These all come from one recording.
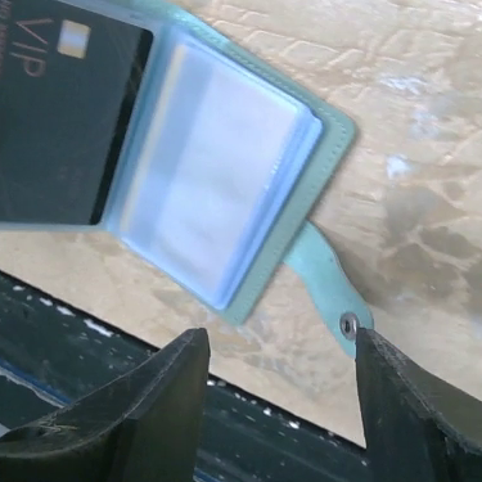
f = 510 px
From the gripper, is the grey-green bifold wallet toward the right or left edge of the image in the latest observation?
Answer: left
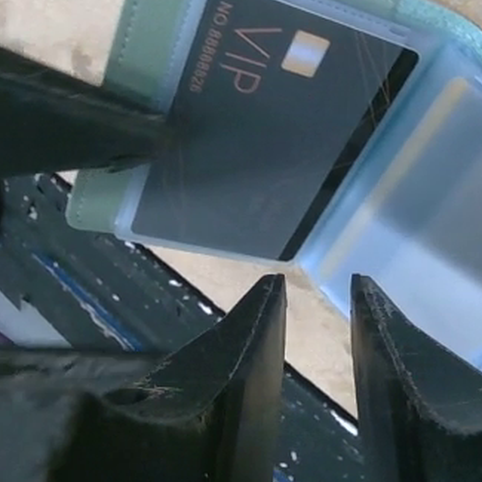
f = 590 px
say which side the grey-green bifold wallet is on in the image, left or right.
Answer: right
